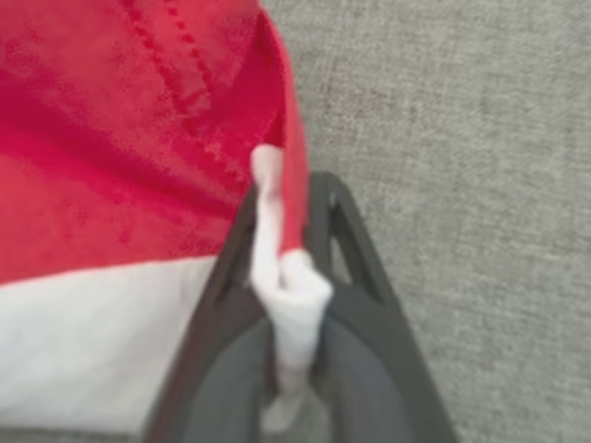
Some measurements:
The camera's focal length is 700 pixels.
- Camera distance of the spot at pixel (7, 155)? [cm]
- 10.9 cm
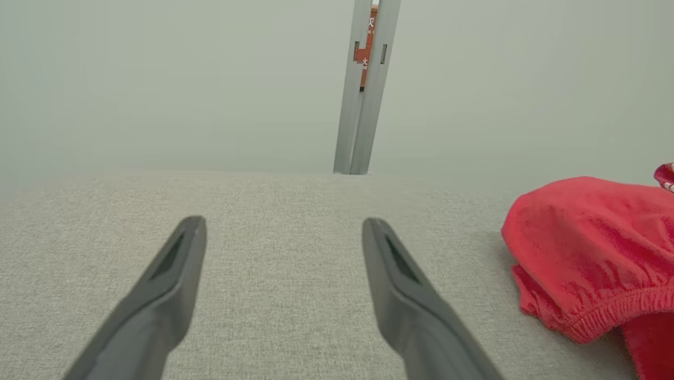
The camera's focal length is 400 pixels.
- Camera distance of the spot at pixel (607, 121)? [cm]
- 91.9 cm
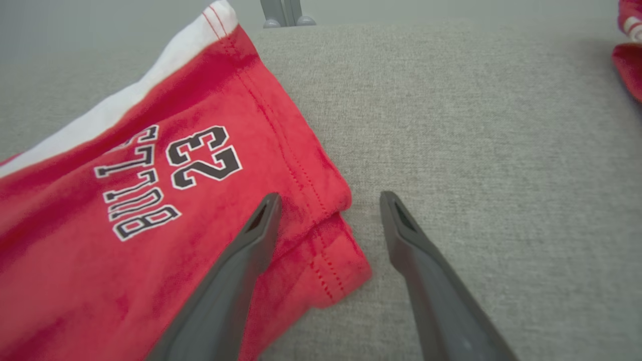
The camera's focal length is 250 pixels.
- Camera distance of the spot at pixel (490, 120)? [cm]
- 13.2 cm
